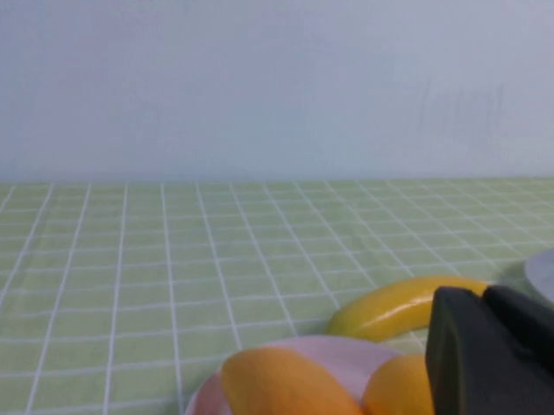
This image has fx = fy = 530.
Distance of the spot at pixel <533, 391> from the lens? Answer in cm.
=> 7.1
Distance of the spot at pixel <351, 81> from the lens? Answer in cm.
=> 77.3
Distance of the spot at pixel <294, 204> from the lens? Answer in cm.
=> 72.0
